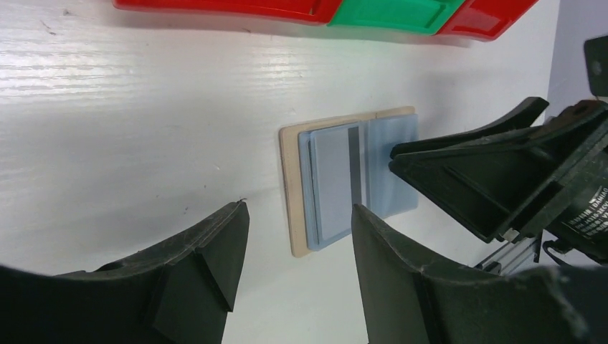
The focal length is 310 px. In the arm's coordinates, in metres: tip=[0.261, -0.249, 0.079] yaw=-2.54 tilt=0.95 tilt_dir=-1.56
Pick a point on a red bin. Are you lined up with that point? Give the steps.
Red bin: pixel (482, 19)
Where the gripper would land, going straight down: (234, 186)
Error right in the image ≈ 0.235 m
Error up in the image ≈ 0.142 m
Image right, in the arm's axes = (cos(yaw), sin(yaw)) = (cos(-2.54), sin(-2.54)) = (-0.824, -0.566)
Image up, in the arm's axes = (-sin(yaw), cos(yaw)) = (0.566, -0.824)
Move = error right * image right + error up * image up = 0.235 * (-0.824, -0.566) + 0.142 * (0.566, -0.824) = (-0.113, -0.250) m
Target = tip + move = (0.261, -0.249) + (-0.113, -0.250) = (0.148, -0.499) m
Length of the move = sqrt((-0.113)^2 + (-0.250)^2) = 0.274 m
Lined up (within 0.02 m)? 0.274 >= 0.02, so no
